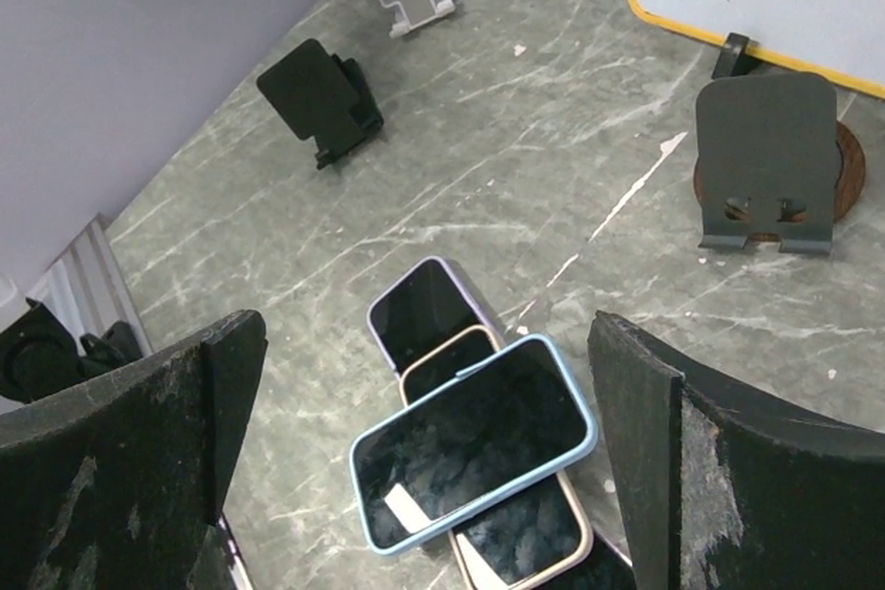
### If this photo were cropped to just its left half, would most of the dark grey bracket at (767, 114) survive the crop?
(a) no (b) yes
a

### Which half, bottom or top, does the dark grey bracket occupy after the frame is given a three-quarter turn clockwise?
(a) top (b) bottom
a

